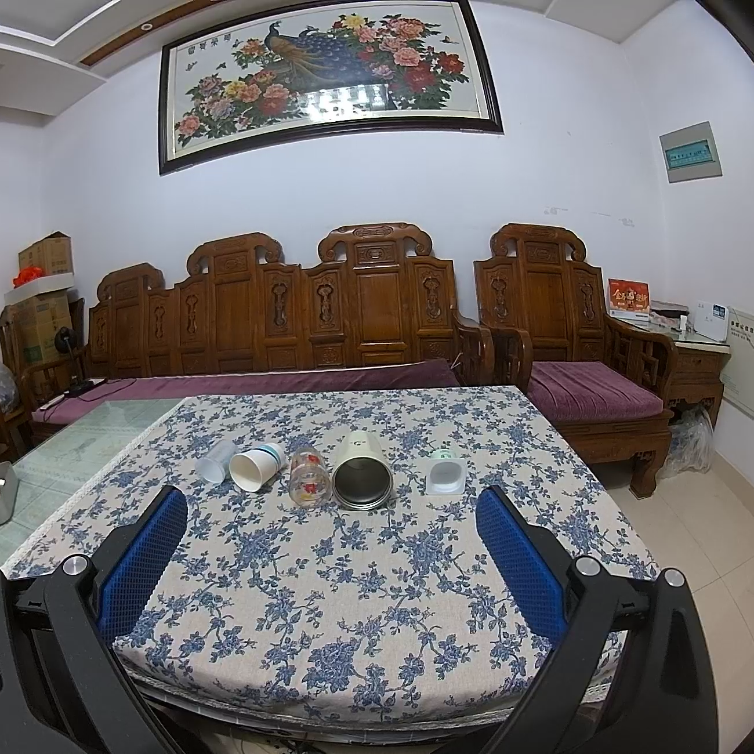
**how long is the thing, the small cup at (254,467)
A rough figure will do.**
Around 0.10 meters

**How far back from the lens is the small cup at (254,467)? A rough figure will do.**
Around 0.57 meters

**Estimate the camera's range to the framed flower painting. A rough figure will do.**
Around 1.39 meters

